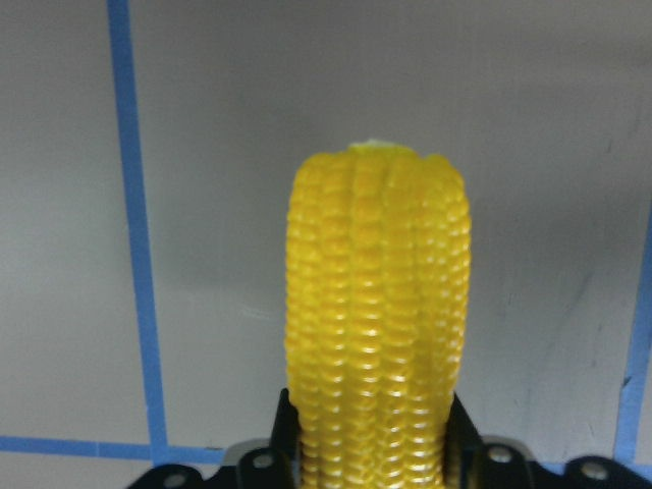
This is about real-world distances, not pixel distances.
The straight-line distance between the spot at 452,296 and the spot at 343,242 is 3.1 centimetres.
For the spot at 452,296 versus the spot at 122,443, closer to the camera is the spot at 452,296.
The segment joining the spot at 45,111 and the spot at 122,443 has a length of 16.0 centimetres.
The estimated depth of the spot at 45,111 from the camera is 20.0 centimetres.
